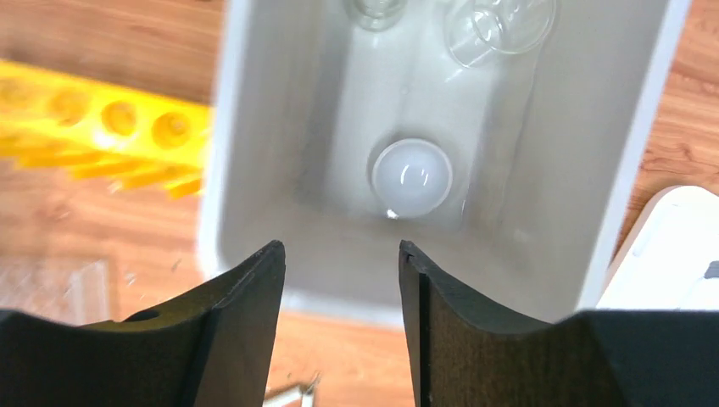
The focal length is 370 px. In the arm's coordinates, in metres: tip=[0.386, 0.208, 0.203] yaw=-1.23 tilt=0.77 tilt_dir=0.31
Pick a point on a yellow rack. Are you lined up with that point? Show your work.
Yellow rack: at (101, 129)
Going straight down, the gripper lands at: (343, 203)
Gap right in the image ~ -0.149 m
Gap up in the image ~ 0.056 m
Image right, in the arm's axes = (cos(yaw), sin(yaw)) = (cos(-1.23), sin(-1.23)) = (0.334, -0.942)
Image up, in the arm's axes = (-sin(yaw), cos(yaw)) = (0.942, 0.334)
Move = gap right * image right + gap up * image up = -0.149 * (0.334, -0.942) + 0.056 * (0.942, 0.334) = (0.003, 0.159) m
Goal = tip + move = (0.386, 0.208) + (0.003, 0.159) = (0.389, 0.367) m
Distance to move = sqrt(0.003**2 + 0.159**2) = 0.159 m
Lined up (within 0.02 m)? 0.159 >= 0.02, so no
